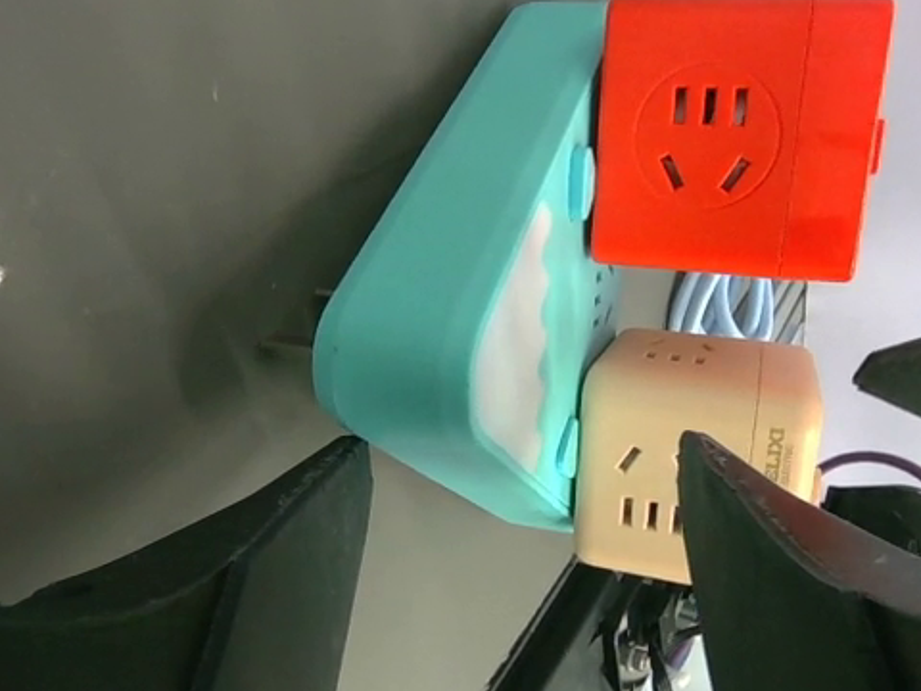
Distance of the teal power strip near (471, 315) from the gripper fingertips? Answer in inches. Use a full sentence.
The separation between the fingertips and the teal power strip near (471, 315) measures 1.3 in.
